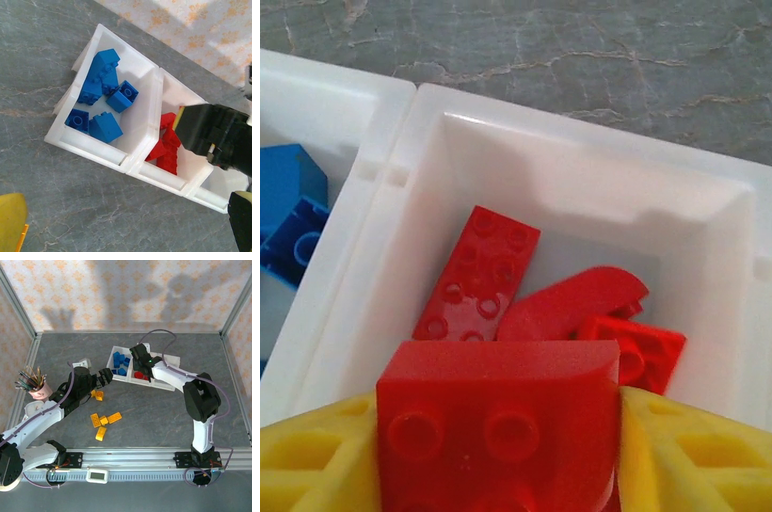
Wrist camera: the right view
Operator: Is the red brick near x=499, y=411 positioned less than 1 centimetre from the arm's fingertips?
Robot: no
